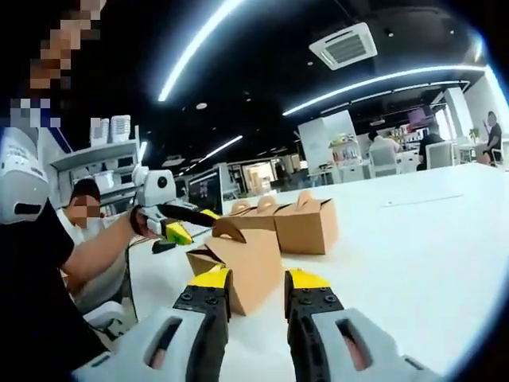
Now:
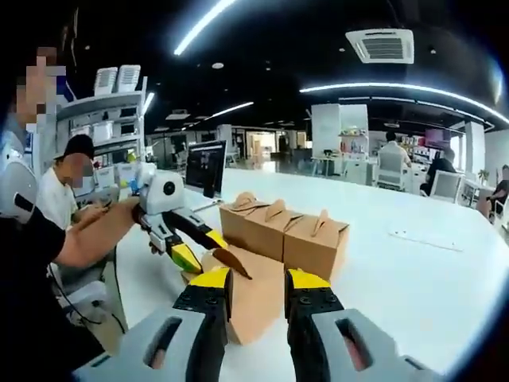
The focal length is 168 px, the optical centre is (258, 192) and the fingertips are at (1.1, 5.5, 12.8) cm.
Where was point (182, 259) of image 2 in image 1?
[175, 235]
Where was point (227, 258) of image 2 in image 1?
[224, 227]
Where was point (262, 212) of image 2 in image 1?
[254, 210]
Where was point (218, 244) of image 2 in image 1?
[213, 218]
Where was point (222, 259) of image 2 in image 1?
[218, 231]
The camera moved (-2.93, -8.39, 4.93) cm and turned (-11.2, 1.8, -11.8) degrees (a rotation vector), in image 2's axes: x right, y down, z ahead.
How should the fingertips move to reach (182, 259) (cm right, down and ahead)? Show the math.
Match in image 1: (175, 235)
Lens distortion: too large to triangulate
Estimated depth ≈ 18.6 cm
Right of the camera ≈ -9.7 cm
Down from the camera ≈ 8.6 cm
Offset = (right, down, depth) - fingertips = (-9.7, 8.6, 18.6) - (1.1, 5.5, 12.8) = (-10.8, 3.1, 5.8) cm
If I closed now, would that point be between the fingertips? no
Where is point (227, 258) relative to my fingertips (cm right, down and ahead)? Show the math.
Match in image 1: (224, 227)
Lens distortion: small
Corrected for the turn = (224, 227) rotated by (11.2, -1.8, 11.8) degrees = (216, 186)
Shift in y = 186 - 258 = -72 px
Pixels from centre = 186 - 192 = -6 px
Depth = (focal length · move down - pixels from centre · move ahead) / shift = (168 · (-8.39) - (-6) · 4.93) / (-72) = (-1409.52 - (-29.58)) / (-72) = -1379.94 / (-72) = 19.2 cm
Right of the camera ≈ -3.7 cm
Down from the camera ≈ 8.1 cm
Offset = (right, down, depth) - fingertips = (-3.7, 8.1, 19.2) - (1.1, 5.5, 12.8) = (-4.8, 2.6, 6.4) cm
If I closed now, would that point be between the fingertips? no
